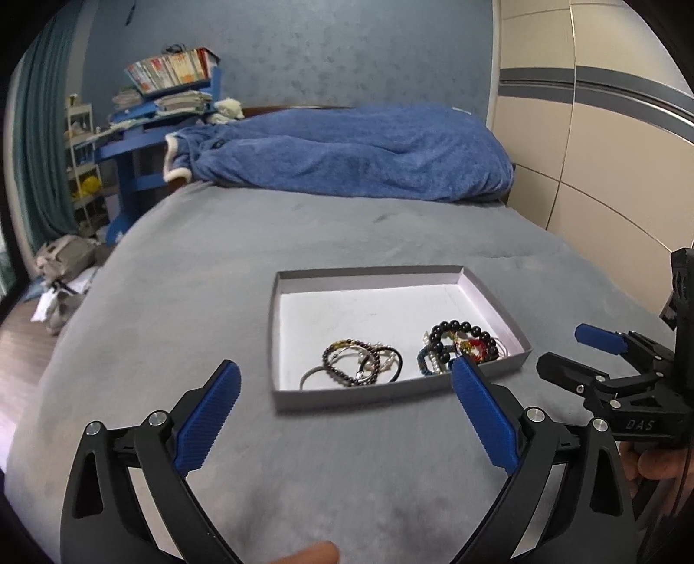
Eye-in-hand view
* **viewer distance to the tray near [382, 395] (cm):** 23.0
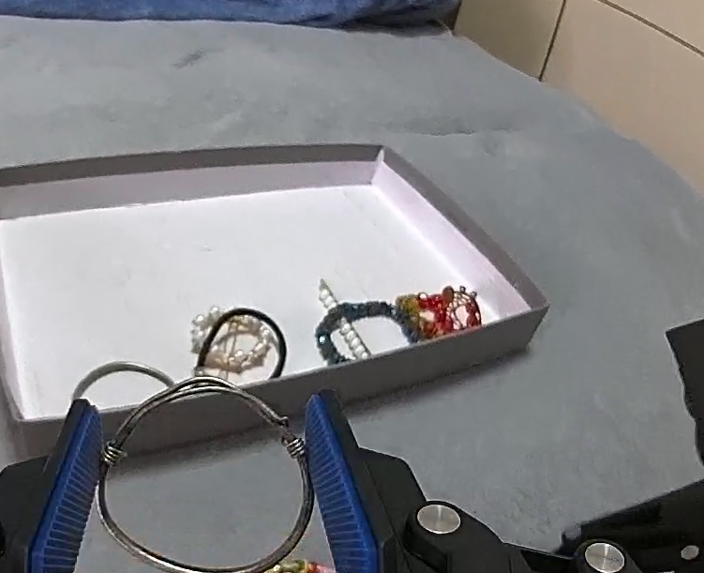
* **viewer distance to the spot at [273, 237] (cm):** 36.7
